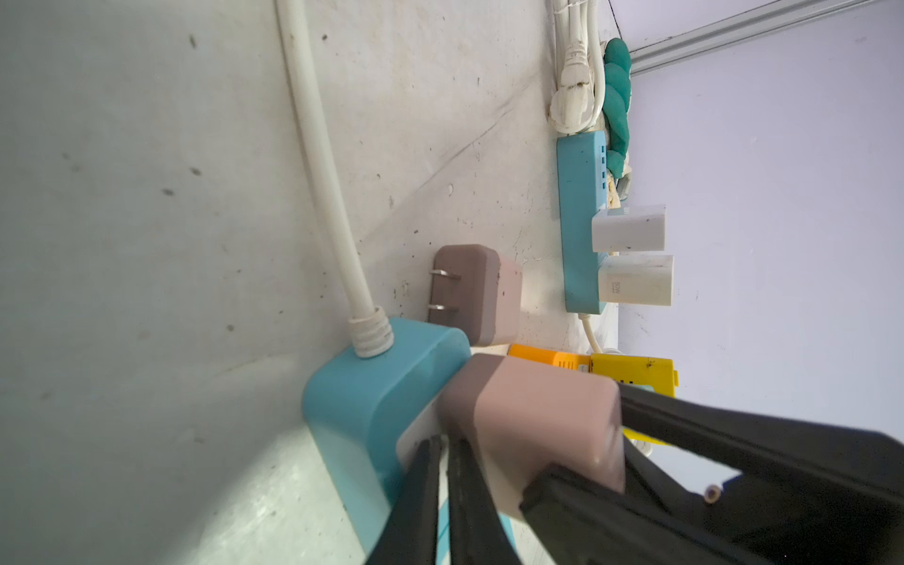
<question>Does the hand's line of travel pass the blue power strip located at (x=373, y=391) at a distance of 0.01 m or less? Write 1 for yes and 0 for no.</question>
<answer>0</answer>
